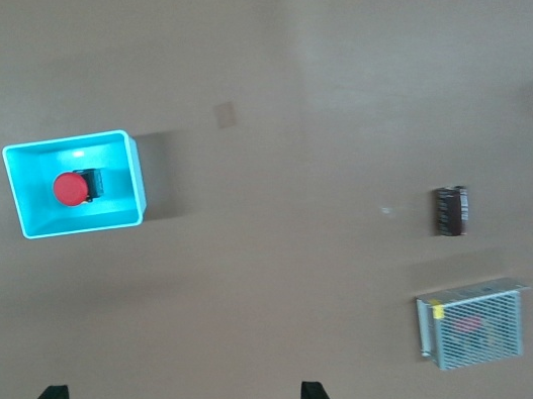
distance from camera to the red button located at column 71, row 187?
about 43.9 cm
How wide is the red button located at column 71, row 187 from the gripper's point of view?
about 4.0 cm
